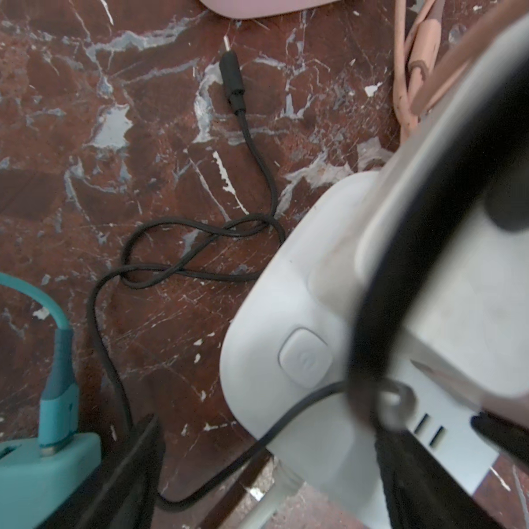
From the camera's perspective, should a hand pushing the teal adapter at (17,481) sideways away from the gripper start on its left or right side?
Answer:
right
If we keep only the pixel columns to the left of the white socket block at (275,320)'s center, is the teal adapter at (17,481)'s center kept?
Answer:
yes
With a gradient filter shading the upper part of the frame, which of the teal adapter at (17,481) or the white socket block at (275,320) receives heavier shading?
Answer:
the white socket block
